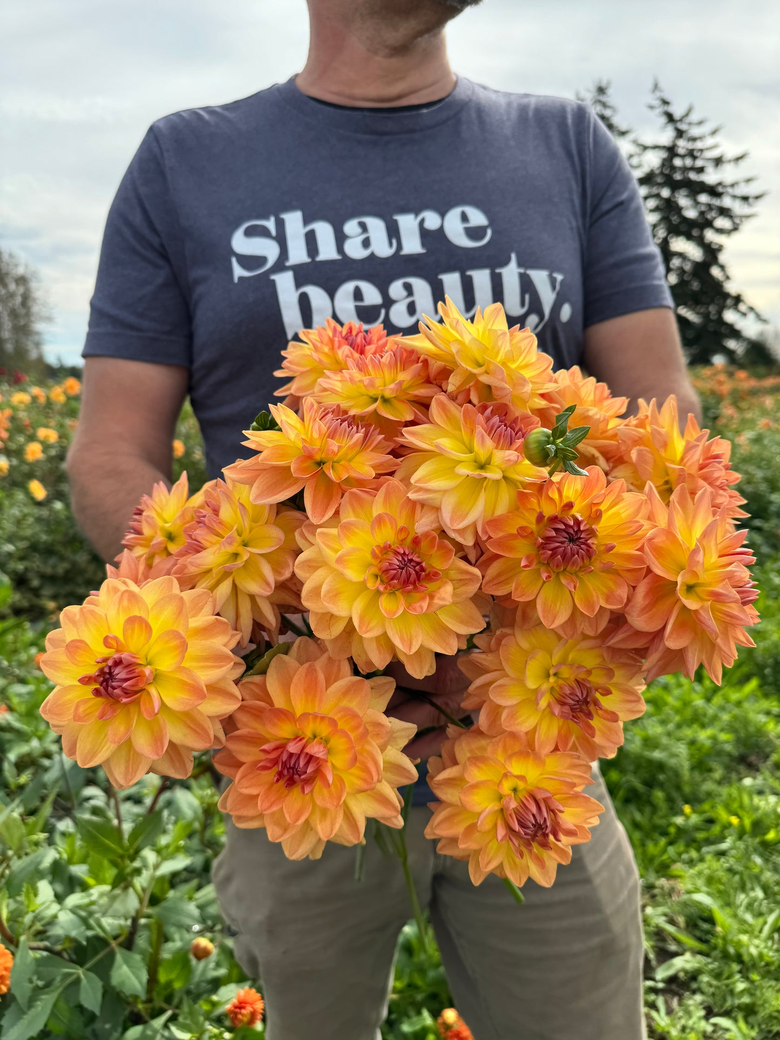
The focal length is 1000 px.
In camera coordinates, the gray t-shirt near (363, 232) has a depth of 105.4 cm.
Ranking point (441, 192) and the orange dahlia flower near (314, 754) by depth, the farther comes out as point (441, 192).
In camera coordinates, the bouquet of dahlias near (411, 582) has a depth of 56.8 cm.
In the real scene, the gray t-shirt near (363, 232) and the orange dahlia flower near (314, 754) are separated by 65.6 cm, point to point.
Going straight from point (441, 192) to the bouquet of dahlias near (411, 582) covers 63.8 cm.
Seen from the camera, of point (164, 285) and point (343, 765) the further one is point (164, 285).
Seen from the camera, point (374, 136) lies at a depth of 109.5 cm.
